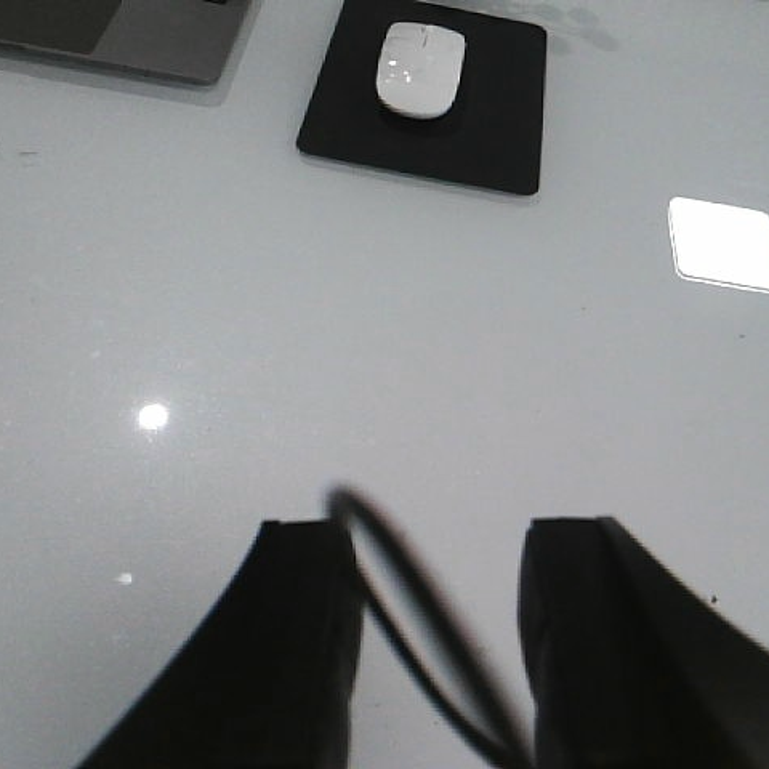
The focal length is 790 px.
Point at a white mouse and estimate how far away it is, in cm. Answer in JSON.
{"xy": [420, 55], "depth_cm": 56.5}
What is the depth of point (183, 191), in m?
0.48
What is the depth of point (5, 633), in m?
0.33
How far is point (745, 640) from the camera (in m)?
0.08
